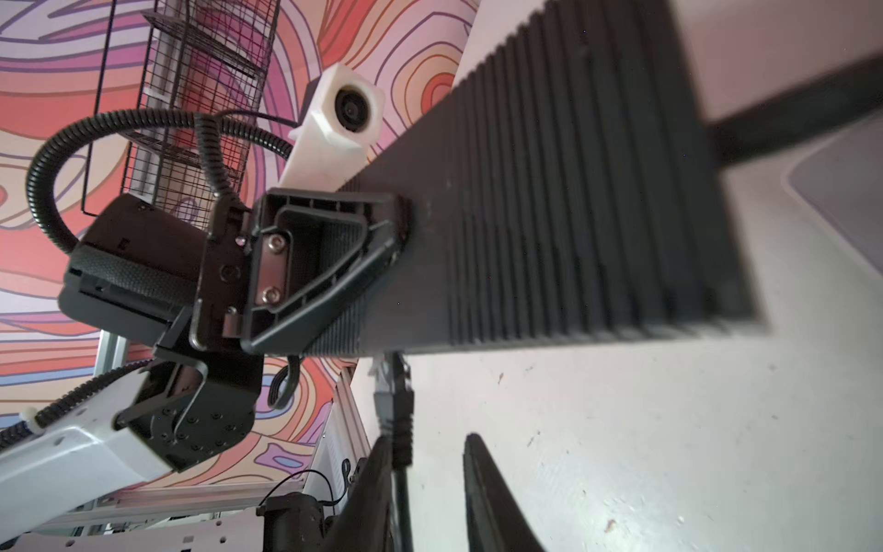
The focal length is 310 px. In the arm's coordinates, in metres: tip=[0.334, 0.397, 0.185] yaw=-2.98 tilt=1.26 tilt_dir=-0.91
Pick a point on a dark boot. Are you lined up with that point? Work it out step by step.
Dark boot: at (397, 420)
Going straight down, the gripper lands at: (665, 456)
Error right in the picture ≈ -0.004 m
Error up in the picture ≈ 0.008 m
Picture right, in the arm's axes = (cos(yaw), sin(yaw)) = (cos(-2.98), sin(-2.98)) = (-0.987, -0.161)
Picture up, in the arm's axes = (-sin(yaw), cos(yaw)) = (0.161, -0.987)
Move = error right × picture right + error up × picture up = -0.004 × (-0.987, -0.161) + 0.008 × (0.161, -0.987) = (0.005, -0.007) m
New position = tip + move = (0.334, 0.397) + (0.005, -0.007) = (0.339, 0.390) m
Distance to move = √(0.005² + (-0.007)²) = 0.009 m
Lined up (within 0.02 m)? 0.009 < 0.02, so yes
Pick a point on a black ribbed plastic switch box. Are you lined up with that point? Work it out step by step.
Black ribbed plastic switch box: at (550, 191)
Going straight down, the gripper lands at: (665, 456)
Error right in the picture ≈ 0.066 m, after correcting for the viewing angle (in raw pixels, the point is left of the landing spot)
Error up in the picture ≈ 0.039 m
Picture right, in the arm's axes = (cos(yaw), sin(yaw)) = (cos(-2.98), sin(-2.98)) = (-0.987, -0.161)
Picture up, in the arm's axes = (-sin(yaw), cos(yaw)) = (0.161, -0.987)
Move = error right × picture right + error up × picture up = 0.066 × (-0.987, -0.161) + 0.039 × (0.161, -0.987) = (-0.059, -0.049) m
New position = tip + move = (0.334, 0.397) + (-0.059, -0.049) = (0.275, 0.348) m
Distance to move = √((-0.059)² + (-0.049)²) = 0.077 m
Lined up (within 0.02 m)? 0.077 ≥ 0.02, so no
